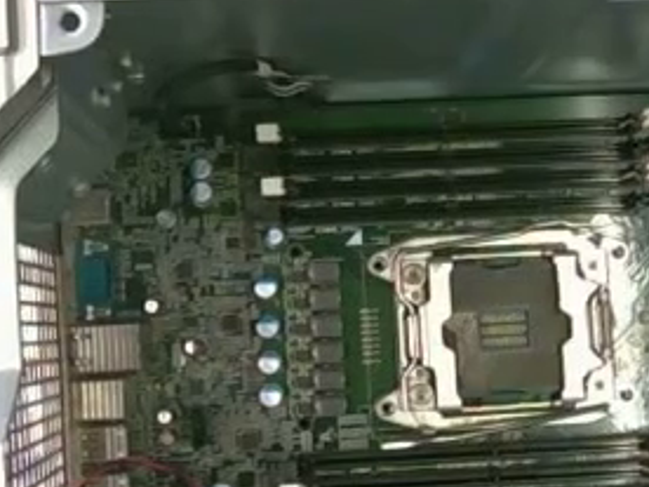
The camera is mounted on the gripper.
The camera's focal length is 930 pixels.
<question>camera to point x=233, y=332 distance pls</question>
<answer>355 mm.</answer>
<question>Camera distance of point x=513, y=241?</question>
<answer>362 mm.</answer>
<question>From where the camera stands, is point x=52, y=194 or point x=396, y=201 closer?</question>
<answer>Point x=52, y=194.</answer>
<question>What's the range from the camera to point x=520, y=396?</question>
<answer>356 mm.</answer>
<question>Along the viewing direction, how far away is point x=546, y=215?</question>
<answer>363 mm.</answer>
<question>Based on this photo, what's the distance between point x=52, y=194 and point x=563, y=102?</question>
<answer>201 mm.</answer>
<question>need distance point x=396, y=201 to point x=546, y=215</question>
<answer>59 mm.</answer>
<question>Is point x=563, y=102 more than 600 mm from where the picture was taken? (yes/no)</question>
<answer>No.</answer>
